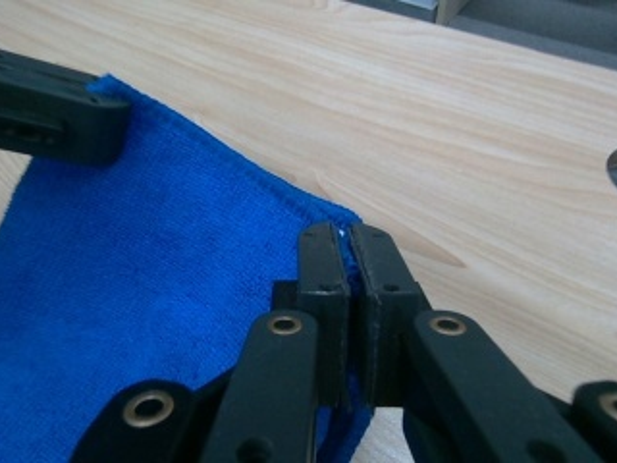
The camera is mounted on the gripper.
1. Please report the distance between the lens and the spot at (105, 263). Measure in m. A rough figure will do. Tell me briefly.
Estimated at 0.12 meters.
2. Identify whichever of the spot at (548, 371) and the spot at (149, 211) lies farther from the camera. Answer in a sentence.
My answer is the spot at (548, 371).
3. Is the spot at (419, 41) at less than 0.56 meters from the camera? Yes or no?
yes
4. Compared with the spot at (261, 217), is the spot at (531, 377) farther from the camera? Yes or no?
yes
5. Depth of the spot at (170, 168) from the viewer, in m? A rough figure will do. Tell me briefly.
0.12 meters from the camera.
